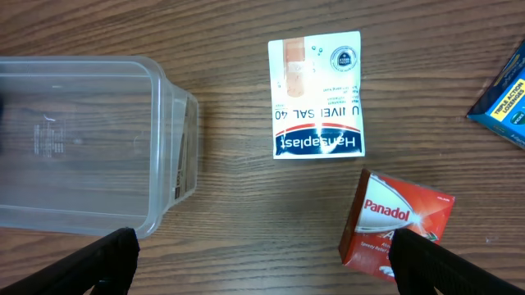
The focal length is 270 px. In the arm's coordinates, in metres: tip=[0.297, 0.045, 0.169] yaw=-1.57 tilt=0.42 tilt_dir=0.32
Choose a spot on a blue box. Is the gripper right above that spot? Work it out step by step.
Blue box: pixel (504, 93)
Spot straight below the gripper: (285, 175)
Offset right in the image ~ 0.176 m
Offset up in the image ~ 0.074 m
Image right, in the arm's axes = (cos(yaw), sin(yaw)) = (cos(-1.57), sin(-1.57)) = (0.001, -1.000)
Image up, in the arm's axes = (-sin(yaw), cos(yaw)) = (1.000, 0.001)
Move = offset right * image right + offset up * image up = 0.176 * (0.001, -1.000) + 0.074 * (1.000, 0.001) = (0.074, -0.176) m
Target = tip + move = (0.297, 0.045) + (0.074, -0.176) = (0.371, -0.131) m
Distance to move = sqrt(0.074**2 + (-0.176)**2) = 0.191 m
Lined up (within 0.02 m)? 0.191 >= 0.02, so no
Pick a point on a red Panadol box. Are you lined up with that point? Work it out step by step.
Red Panadol box: pixel (403, 221)
Spot straight below the gripper: (285, 175)
Offset right in the image ~ 0.102 m
Offset up in the image ~ -0.033 m
Image right, in the arm's axes = (cos(yaw), sin(yaw)) = (cos(-1.57), sin(-1.57)) = (0.001, -1.000)
Image up, in the arm's axes = (-sin(yaw), cos(yaw)) = (1.000, 0.001)
Move = offset right * image right + offset up * image up = 0.102 * (0.001, -1.000) + (-0.033) * (1.000, 0.001) = (-0.033, -0.102) m
Target = tip + move = (0.297, 0.045) + (-0.033, -0.102) = (0.264, -0.057) m
Distance to move = sqrt((-0.033)**2 + (-0.102)**2) = 0.107 m
Lined up (within 0.02 m)? 0.107 >= 0.02, so no
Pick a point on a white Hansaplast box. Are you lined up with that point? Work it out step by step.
White Hansaplast box: pixel (317, 93)
Spot straight below the gripper: (285, 175)
Offset right in the image ~ 0.029 m
Offset up in the image ~ 0.077 m
Image right, in the arm's axes = (cos(yaw), sin(yaw)) = (cos(-1.57), sin(-1.57)) = (0.001, -1.000)
Image up, in the arm's axes = (-sin(yaw), cos(yaw)) = (1.000, 0.001)
Move = offset right * image right + offset up * image up = 0.029 * (0.001, -1.000) + 0.077 * (1.000, 0.001) = (0.077, -0.029) m
Target = tip + move = (0.297, 0.045) + (0.077, -0.029) = (0.374, 0.016) m
Distance to move = sqrt(0.077**2 + (-0.029)**2) = 0.082 m
Lined up (within 0.02 m)? 0.082 >= 0.02, so no
